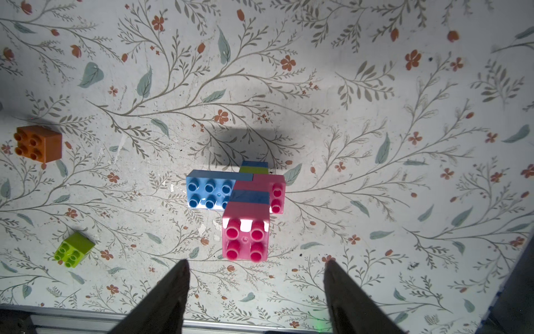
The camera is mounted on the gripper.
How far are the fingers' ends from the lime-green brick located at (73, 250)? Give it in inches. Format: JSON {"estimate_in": 12.1}
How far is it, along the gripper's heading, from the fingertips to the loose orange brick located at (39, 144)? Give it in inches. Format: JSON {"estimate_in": 5.3}
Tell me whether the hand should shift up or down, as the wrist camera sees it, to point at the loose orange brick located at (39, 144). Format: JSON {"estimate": "up"}
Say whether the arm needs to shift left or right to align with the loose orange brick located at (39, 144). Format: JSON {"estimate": "left"}
